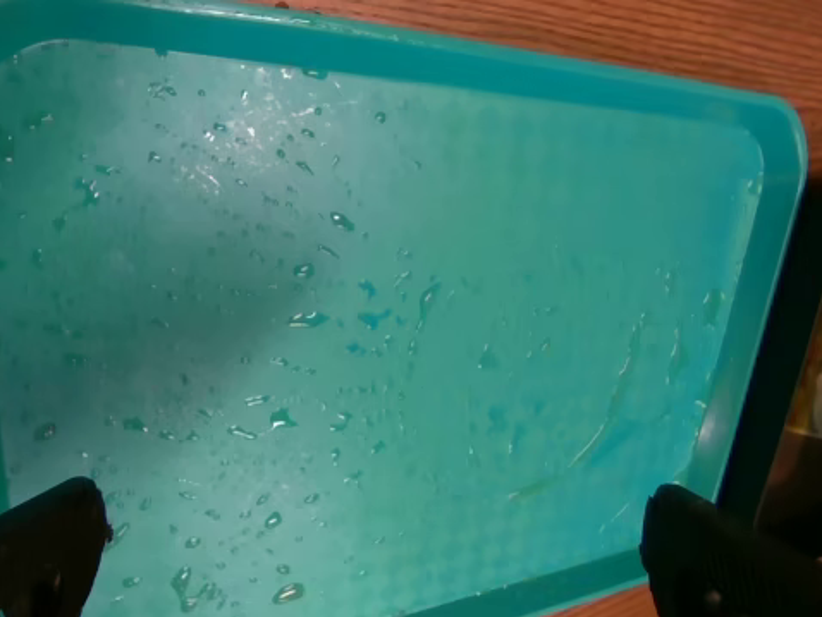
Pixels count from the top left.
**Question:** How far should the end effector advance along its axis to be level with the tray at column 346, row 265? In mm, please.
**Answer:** I'd say 149 mm.

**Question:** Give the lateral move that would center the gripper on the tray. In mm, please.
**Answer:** From here, 11 mm to the left.

